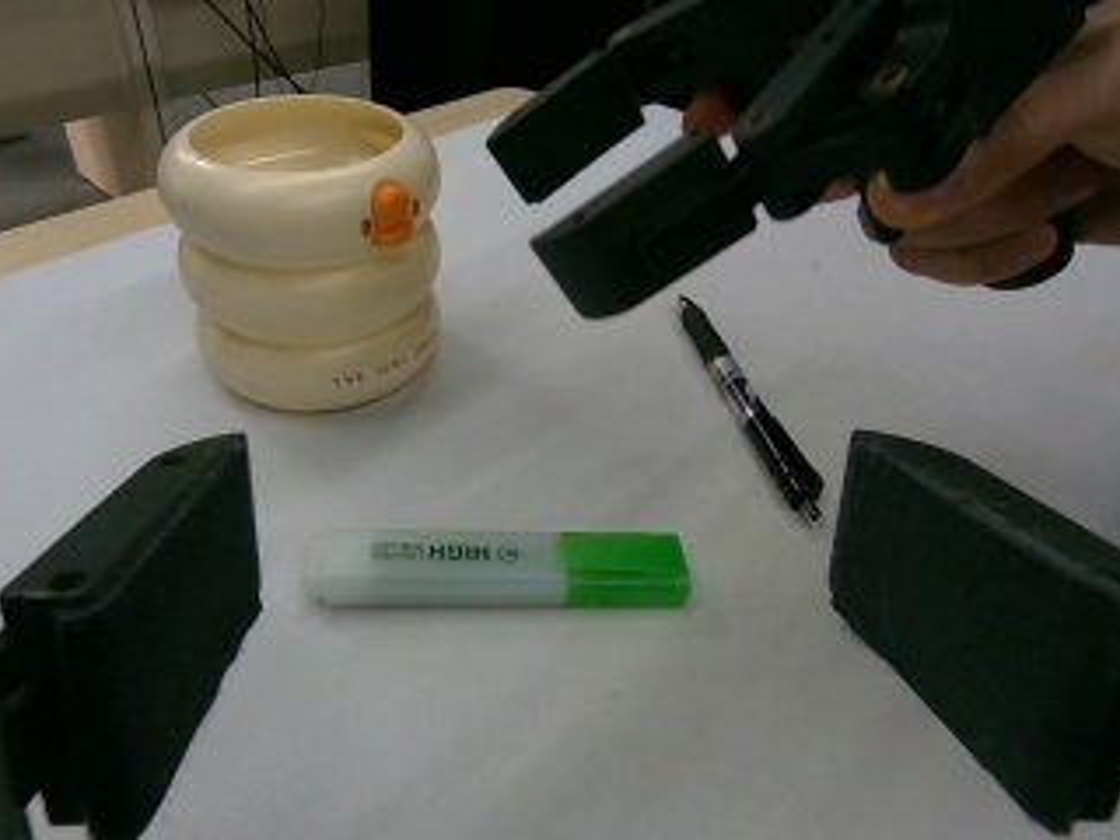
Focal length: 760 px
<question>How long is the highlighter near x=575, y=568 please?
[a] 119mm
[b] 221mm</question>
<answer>[a]</answer>
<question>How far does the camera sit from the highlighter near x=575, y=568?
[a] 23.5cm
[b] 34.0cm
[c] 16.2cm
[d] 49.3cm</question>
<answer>[a]</answer>
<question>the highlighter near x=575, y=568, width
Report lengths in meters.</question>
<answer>0.022m.</answer>
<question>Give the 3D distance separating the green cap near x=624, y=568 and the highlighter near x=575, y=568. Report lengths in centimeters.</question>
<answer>1.6cm.</answer>
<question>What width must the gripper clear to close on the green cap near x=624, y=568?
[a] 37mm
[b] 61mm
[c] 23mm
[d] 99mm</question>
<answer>[c]</answer>
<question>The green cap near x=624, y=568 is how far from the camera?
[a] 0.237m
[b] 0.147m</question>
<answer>[a]</answer>
